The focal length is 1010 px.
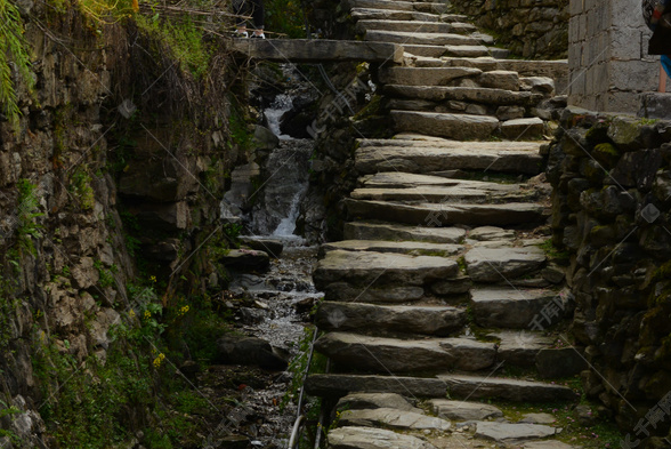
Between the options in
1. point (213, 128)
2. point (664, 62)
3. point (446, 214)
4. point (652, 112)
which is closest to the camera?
point (664, 62)

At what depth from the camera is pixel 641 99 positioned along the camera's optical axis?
664cm

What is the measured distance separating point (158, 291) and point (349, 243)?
1851mm

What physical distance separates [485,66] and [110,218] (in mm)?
4698

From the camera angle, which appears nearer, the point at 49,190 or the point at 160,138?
the point at 49,190

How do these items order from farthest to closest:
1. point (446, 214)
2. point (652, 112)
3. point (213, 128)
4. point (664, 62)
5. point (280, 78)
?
point (280, 78) → point (213, 128) → point (446, 214) → point (652, 112) → point (664, 62)

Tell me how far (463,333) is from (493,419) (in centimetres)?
82

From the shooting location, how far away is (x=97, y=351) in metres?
6.53

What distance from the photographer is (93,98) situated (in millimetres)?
6816

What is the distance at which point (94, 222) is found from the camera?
6.98 m

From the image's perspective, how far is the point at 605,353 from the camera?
584cm

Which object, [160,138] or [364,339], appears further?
[160,138]

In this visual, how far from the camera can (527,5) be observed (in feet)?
41.0

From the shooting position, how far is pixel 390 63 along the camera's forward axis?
10083 mm

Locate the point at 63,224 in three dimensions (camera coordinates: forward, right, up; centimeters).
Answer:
(631, -172, 0)

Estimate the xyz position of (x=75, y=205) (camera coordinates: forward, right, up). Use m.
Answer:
(6.63, -1.72, 0.13)

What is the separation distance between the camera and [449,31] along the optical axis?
38.2ft

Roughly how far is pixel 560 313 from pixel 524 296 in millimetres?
251

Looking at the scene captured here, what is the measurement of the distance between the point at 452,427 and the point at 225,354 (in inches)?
139

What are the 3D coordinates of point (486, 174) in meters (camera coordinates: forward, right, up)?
(8.67, 1.29, 0.43)

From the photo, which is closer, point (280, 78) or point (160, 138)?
point (160, 138)

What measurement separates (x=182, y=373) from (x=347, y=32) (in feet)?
16.8

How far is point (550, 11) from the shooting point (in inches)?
478
